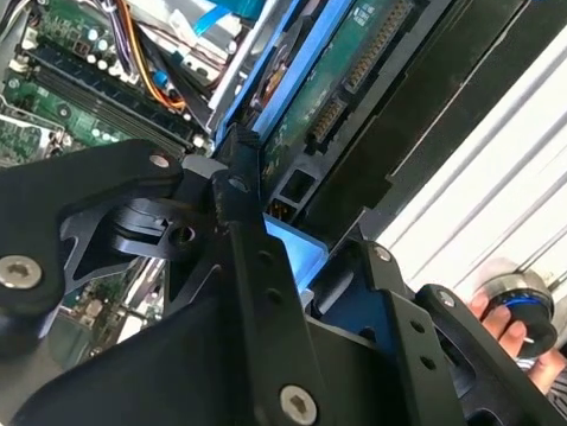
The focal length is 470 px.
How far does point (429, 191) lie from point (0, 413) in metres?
0.400

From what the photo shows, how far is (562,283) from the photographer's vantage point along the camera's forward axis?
464mm

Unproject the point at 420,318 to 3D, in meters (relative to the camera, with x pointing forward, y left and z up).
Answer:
(0.102, -0.029, -0.022)

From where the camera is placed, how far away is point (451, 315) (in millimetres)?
119

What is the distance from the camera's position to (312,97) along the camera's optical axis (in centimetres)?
13.4

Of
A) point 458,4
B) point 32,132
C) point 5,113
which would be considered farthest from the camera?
point 32,132

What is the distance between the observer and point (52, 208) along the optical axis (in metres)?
0.081

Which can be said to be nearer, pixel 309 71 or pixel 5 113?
pixel 309 71

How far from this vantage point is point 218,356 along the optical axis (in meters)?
0.076

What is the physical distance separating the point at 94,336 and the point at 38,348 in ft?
1.288

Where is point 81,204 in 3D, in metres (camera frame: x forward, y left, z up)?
(0.086, 0.038, 0.002)

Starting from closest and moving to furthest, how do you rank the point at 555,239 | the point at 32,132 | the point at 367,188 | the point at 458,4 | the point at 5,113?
the point at 458,4
the point at 367,188
the point at 5,113
the point at 32,132
the point at 555,239

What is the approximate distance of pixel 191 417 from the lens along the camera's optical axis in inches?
2.56

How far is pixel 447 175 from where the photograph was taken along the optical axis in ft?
1.352

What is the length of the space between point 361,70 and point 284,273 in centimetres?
5.6

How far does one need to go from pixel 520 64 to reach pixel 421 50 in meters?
0.108

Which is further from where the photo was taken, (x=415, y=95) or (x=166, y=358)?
(x=415, y=95)

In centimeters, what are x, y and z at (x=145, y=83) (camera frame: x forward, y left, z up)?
(31.0, 9.3, 8.8)

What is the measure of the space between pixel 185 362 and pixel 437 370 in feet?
0.153

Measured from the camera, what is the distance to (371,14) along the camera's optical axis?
0.117 metres

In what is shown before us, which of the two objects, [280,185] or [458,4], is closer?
[458,4]

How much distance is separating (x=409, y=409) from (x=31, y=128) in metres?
0.389

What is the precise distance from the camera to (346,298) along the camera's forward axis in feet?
0.404
